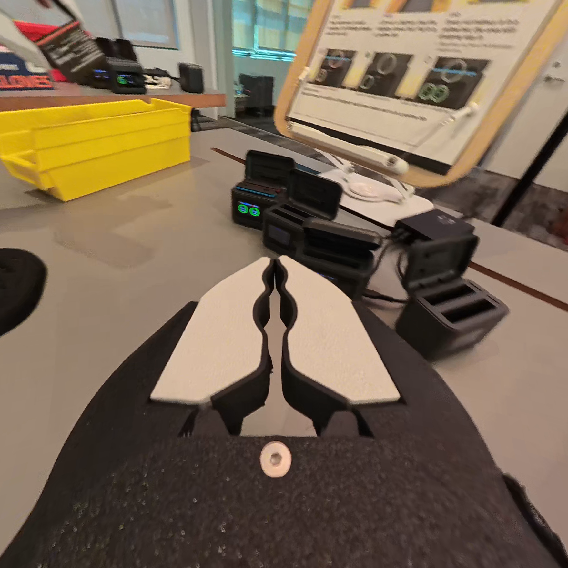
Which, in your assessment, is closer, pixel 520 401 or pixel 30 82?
pixel 520 401

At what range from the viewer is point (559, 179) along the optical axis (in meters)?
2.82

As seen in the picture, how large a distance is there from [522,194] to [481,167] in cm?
257.0

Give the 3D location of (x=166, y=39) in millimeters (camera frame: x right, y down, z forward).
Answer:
(-1562, -3232, 3272)

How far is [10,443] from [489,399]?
1.130 ft

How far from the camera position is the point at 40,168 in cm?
33.3

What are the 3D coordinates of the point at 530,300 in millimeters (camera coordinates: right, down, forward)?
(292, 19, 321)

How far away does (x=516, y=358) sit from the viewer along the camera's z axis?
255 mm

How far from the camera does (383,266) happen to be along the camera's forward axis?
34.2 cm

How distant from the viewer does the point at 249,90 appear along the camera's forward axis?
4.03 meters

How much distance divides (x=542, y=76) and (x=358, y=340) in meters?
4.09

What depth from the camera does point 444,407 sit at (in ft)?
0.21

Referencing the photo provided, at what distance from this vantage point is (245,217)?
37.0cm

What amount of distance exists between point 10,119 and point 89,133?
0.11 meters

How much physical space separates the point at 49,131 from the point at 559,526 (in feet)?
1.98

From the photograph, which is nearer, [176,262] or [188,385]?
[188,385]

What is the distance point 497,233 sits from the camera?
442 mm

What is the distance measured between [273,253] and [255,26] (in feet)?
17.58

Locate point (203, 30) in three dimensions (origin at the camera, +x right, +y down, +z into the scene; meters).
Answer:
(-1.078, -3.361, 3.287)

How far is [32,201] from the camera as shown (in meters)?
0.37

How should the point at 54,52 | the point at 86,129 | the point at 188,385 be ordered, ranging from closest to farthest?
the point at 188,385 → the point at 54,52 → the point at 86,129

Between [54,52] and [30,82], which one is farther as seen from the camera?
[30,82]

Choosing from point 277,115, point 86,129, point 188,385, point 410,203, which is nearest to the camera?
point 188,385
